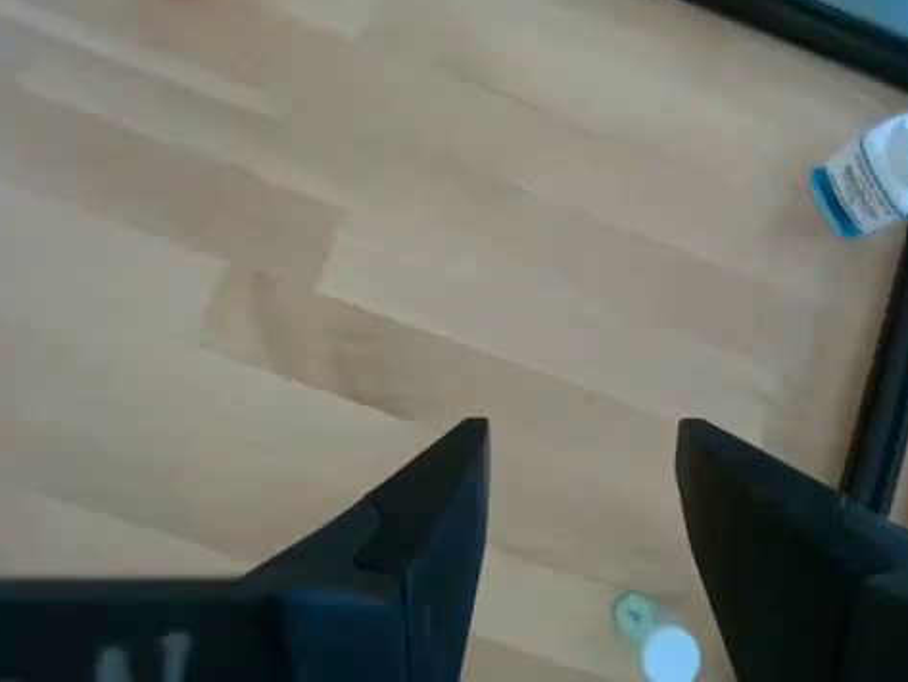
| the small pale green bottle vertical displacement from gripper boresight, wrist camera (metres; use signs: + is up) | -0.172 |
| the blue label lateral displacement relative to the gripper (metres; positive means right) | 0.161 |
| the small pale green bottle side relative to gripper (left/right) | right |
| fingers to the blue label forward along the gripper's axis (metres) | 0.266 |
